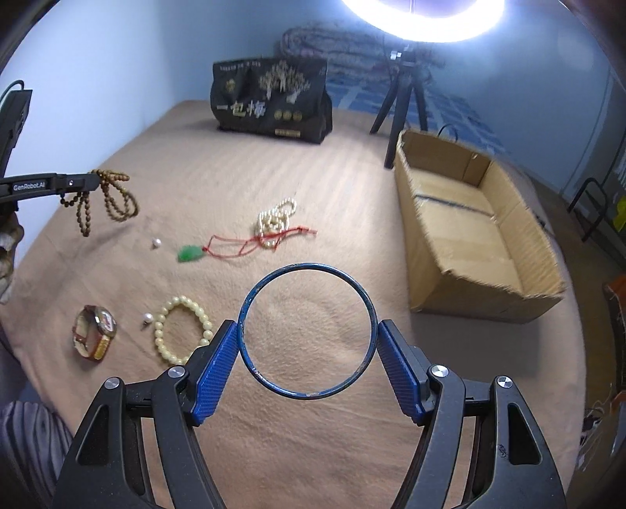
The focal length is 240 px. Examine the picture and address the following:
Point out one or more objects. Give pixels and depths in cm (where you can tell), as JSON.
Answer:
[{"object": "blue bangle", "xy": [307, 269]}, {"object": "small pearl stud", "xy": [147, 318], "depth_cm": 18.2}, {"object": "green pendant", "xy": [191, 253], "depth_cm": 22.8}, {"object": "tan blanket", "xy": [313, 188], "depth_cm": 29.6}]

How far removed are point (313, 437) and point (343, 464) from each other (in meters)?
0.032

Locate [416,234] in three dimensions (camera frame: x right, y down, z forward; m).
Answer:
(0.091, -0.022, 0.189)

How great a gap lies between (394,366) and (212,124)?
555 mm

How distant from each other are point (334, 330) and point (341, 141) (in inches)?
13.04

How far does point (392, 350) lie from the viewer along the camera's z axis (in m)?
0.089

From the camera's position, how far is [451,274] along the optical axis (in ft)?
0.451

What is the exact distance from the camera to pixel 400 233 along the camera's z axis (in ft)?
0.822

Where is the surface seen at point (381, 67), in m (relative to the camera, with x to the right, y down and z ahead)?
(0.328, -0.863, 0.786)

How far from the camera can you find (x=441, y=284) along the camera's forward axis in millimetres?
148

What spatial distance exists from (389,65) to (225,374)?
1.205 metres

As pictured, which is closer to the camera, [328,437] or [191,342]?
[328,437]

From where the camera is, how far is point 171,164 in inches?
13.48

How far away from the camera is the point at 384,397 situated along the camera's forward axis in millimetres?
153

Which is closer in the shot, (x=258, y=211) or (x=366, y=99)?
(x=258, y=211)

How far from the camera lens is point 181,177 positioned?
0.317 m

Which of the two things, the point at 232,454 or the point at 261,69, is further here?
the point at 261,69

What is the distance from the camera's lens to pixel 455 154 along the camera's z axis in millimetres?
297
